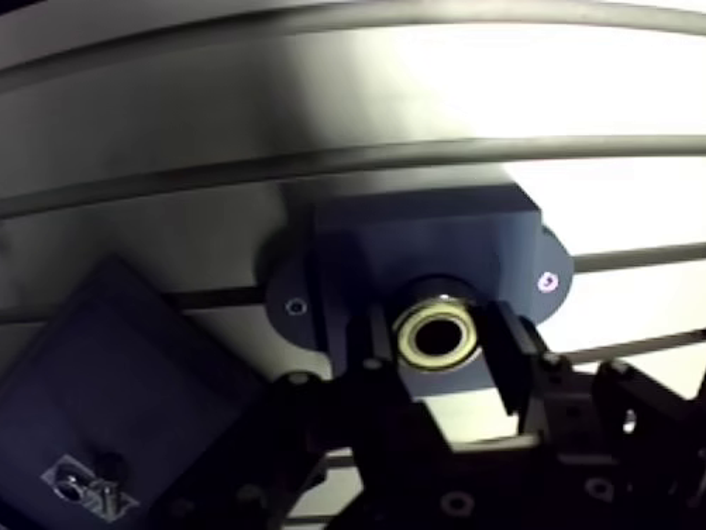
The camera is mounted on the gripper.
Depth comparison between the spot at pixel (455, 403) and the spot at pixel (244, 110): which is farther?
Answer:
Probably the spot at pixel (455, 403).
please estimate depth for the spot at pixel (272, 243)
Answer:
Approximately 0.197 m.
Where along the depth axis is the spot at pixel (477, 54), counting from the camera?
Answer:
Estimated at 0.168 m.
